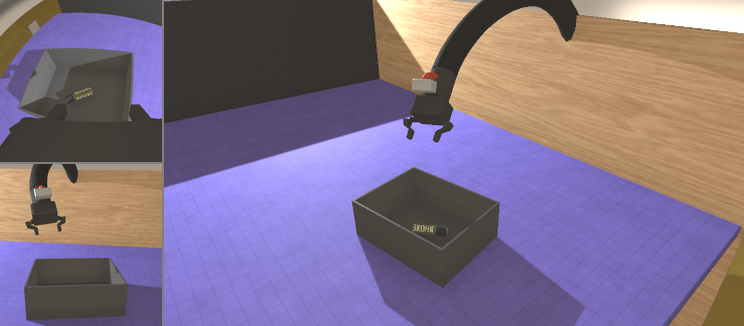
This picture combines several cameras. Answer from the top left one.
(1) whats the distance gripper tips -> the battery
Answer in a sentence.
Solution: It measures 18 centimetres.
